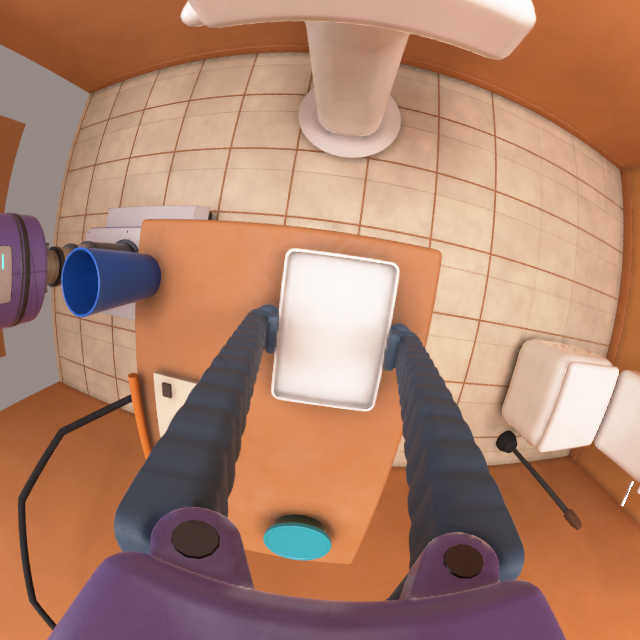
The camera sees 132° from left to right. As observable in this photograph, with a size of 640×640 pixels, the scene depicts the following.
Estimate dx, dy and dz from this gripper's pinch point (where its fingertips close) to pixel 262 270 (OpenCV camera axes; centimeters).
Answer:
(-8.0, -7.5, 1.3)

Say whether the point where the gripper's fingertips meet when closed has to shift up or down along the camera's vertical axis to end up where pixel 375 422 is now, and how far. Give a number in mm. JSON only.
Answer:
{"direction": "down", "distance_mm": 117}

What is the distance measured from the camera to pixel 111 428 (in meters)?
1.094

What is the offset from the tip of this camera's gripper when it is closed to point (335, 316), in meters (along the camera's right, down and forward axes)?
(0.004, -0.022, 0.002)

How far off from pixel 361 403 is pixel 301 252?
7.36 inches

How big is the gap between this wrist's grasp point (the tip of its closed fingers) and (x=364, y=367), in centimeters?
5.4

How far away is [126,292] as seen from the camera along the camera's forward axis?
25.3 cm

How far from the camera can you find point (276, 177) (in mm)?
1039

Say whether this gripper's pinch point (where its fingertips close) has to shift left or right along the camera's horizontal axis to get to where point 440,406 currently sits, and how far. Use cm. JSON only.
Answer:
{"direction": "right", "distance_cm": 4.4}

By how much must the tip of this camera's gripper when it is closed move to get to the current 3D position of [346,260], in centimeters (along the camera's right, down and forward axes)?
(1.5, -8.1, -1.0)

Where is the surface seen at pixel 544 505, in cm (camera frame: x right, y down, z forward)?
(112.5, 92.9, 84.2)

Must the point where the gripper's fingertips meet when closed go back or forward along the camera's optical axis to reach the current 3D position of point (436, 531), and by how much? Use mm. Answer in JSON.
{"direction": "back", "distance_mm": 249}

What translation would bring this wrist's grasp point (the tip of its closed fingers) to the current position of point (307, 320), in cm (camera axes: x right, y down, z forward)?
(-2.7, -1.7, 0.5)

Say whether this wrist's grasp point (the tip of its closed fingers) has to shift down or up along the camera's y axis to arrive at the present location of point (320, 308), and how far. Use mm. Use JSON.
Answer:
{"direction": "up", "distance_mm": 30}

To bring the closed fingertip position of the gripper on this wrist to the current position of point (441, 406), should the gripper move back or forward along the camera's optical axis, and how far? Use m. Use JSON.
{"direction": "back", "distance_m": 0.183}

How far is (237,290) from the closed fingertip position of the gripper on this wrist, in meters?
0.125

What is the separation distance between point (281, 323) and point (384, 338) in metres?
0.114

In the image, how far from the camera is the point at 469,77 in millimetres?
836

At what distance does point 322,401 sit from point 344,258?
6.44 inches

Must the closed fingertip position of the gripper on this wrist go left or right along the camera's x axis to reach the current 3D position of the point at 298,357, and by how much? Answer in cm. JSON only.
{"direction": "left", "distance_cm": 3.8}
